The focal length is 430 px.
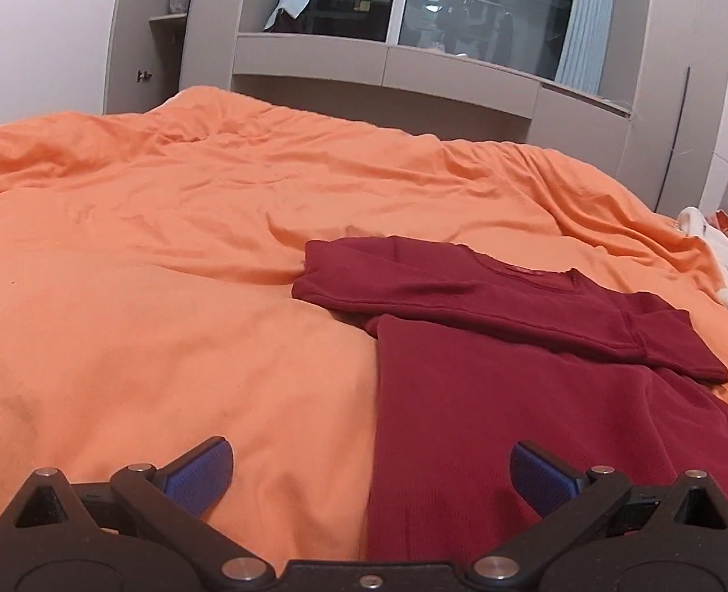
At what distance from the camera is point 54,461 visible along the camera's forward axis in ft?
0.370

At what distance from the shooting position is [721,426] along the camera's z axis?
0.229m

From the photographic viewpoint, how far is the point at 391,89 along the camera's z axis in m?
1.798

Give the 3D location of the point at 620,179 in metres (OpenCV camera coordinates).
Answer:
(1.207, -0.585, 1.739)

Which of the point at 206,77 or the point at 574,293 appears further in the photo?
the point at 206,77

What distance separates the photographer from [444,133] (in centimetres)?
192.1

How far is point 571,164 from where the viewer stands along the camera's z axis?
0.932 metres

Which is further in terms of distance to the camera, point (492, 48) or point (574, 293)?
point (492, 48)

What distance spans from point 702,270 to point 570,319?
2.091 feet

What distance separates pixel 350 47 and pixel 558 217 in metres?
1.289

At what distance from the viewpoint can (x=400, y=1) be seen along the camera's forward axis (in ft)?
6.872

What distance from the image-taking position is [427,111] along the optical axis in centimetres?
185.3

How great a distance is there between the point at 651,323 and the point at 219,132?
115.9 centimetres

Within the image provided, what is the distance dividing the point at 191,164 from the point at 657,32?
6.856 feet

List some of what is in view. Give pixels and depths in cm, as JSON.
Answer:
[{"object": "rumpled orange duvet", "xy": [136, 289], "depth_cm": 21.5}]

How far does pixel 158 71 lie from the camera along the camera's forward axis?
1.900 meters

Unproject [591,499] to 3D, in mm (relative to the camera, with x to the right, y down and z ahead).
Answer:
(49, 42, 75)

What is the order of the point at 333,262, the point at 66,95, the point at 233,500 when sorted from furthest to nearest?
the point at 66,95 → the point at 333,262 → the point at 233,500
